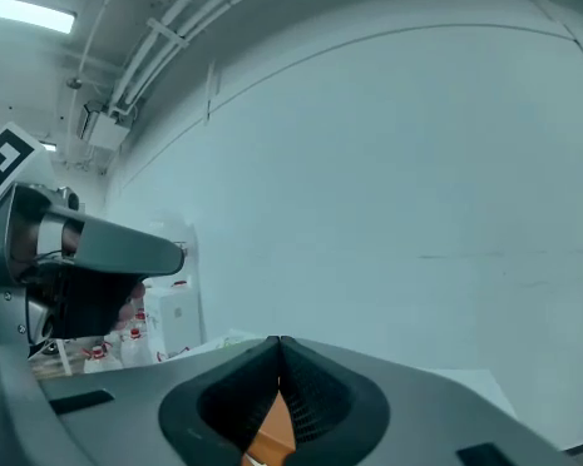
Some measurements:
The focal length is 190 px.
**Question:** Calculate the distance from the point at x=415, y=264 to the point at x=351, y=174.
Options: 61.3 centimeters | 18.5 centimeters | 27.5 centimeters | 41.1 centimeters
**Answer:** 41.1 centimeters

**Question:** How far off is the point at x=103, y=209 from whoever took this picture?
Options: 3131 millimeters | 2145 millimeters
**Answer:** 3131 millimeters

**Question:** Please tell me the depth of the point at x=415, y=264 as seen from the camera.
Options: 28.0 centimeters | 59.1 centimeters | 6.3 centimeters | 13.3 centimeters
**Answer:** 59.1 centimeters

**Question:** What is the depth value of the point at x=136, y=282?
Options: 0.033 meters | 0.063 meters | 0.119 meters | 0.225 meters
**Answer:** 0.119 meters

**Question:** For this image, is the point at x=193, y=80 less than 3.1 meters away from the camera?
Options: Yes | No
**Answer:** Yes

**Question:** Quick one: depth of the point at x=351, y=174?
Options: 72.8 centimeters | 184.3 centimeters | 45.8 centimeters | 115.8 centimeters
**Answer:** 72.8 centimeters

